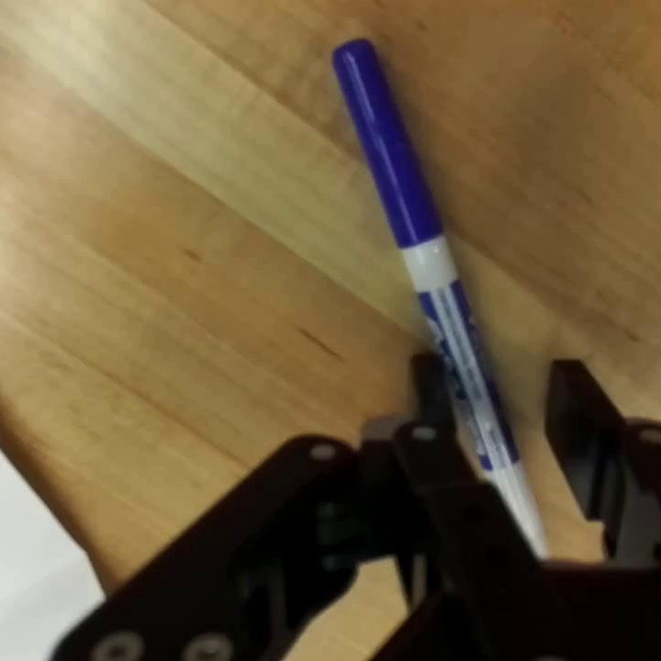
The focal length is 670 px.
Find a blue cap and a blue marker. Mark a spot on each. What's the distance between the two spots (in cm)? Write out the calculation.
Blue cap: at (386, 148), depth ≈ 15.2 cm
Blue marker: at (444, 298), depth ≈ 15.9 cm
Gap across the image ≈ 3.6 cm
Depth gap = 15.9 − 15.2 = 0.7 cm
Total distance = √(gap across the image² + depth gap²) = √(3.6² + 0.7²) = 3.7 cm
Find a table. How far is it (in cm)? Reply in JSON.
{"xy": [207, 322], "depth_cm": 16.3}
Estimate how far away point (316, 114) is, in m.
0.158
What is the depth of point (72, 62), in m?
0.152
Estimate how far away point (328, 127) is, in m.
0.159
